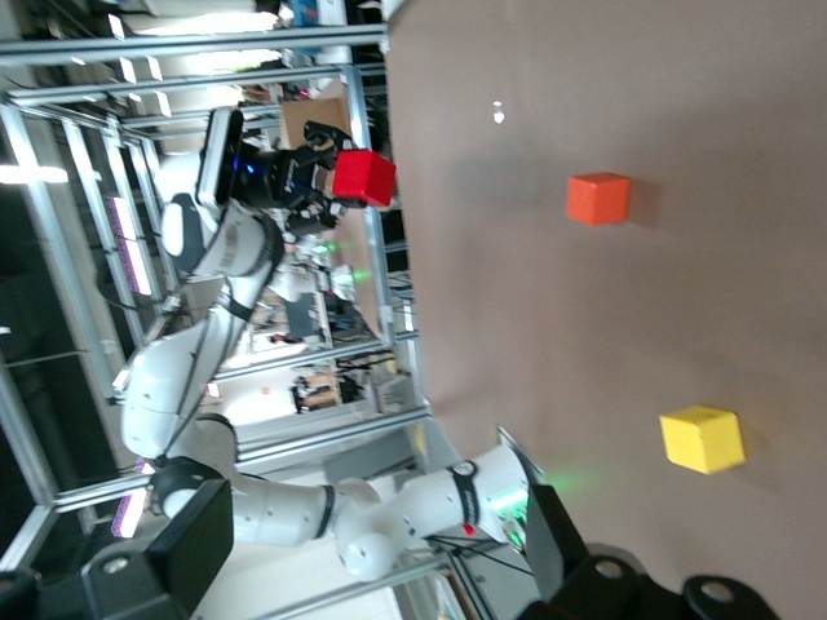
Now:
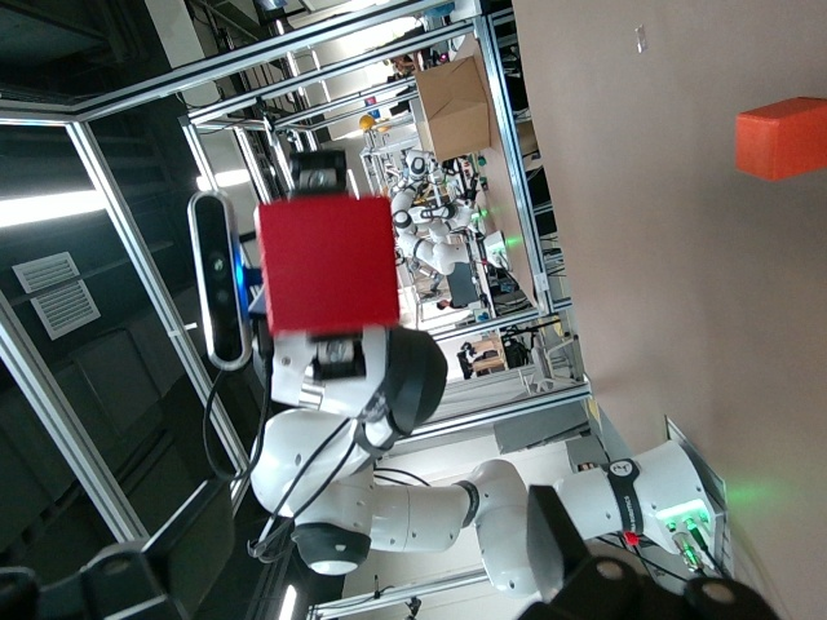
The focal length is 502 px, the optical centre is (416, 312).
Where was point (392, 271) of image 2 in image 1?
moved
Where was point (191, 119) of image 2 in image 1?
[14, 99]
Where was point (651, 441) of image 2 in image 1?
[483, 448]
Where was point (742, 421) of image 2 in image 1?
[560, 418]
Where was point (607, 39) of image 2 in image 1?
[471, 107]
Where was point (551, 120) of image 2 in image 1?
[414, 167]
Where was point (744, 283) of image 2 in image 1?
[567, 306]
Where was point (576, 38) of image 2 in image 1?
[444, 101]
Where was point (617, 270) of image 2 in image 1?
[463, 299]
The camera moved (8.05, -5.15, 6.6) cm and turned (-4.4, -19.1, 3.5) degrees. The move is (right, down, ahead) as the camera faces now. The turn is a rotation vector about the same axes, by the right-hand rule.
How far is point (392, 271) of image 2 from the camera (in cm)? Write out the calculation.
Same point in image 1: it moved, so can't triangulate
Depth ≈ 20.9 cm
